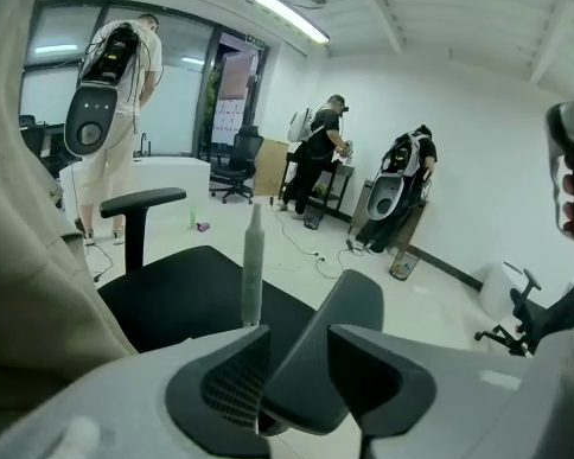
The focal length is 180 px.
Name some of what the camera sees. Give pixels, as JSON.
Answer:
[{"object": "chair", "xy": [323, 350]}]

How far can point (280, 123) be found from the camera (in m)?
2.792

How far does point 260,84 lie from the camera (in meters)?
2.520

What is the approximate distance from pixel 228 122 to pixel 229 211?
6.192 feet

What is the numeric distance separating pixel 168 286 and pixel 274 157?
285.3 centimetres

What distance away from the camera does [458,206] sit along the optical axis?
5.231 ft

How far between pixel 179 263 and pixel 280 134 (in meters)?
2.955

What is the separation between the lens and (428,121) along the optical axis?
1657mm

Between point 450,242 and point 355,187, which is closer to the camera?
point 450,242

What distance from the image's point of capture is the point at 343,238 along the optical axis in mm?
2071

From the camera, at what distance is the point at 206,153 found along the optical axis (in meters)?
3.170

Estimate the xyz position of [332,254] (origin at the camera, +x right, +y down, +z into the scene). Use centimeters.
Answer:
(43.6, 23.7, 165.8)

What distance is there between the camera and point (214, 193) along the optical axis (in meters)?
2.705

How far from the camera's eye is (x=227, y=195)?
97.59 inches

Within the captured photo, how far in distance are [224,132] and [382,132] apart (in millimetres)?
2602

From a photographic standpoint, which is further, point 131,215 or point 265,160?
point 265,160

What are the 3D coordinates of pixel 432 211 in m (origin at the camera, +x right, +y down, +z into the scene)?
(1.792, -0.245, 1.831)

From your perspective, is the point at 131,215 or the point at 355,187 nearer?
the point at 131,215
